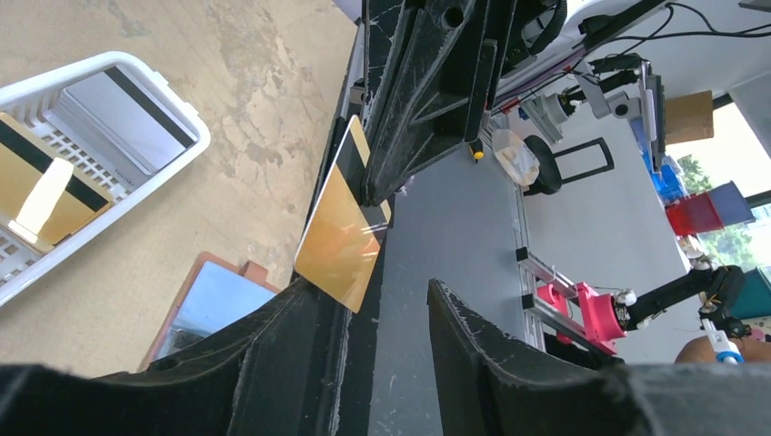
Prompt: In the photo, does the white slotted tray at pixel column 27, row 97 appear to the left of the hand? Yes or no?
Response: Yes.

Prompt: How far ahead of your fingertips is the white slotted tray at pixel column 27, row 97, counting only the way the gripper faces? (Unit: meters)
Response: 0.170m.

